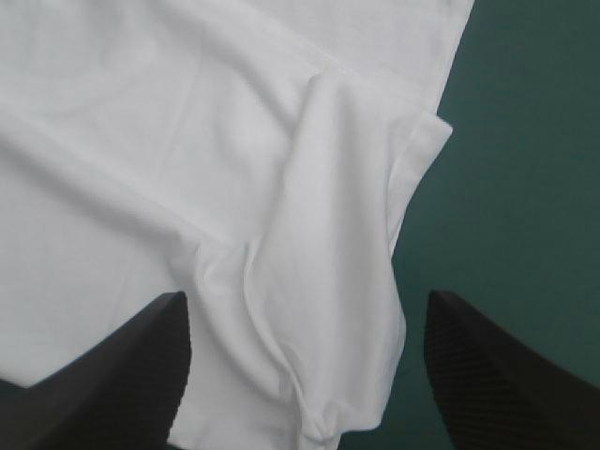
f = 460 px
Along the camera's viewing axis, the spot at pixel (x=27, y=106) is 30.5 cm out.
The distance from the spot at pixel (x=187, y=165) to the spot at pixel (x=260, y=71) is 7.4 cm.
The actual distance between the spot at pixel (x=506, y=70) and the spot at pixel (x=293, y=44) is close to 13.1 cm.
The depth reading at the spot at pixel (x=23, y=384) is 29.9 cm.
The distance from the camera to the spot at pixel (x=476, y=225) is 27.8 cm.
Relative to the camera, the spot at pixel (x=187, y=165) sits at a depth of 29.3 cm.
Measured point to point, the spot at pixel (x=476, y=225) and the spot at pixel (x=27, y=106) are 29.4 cm apart.
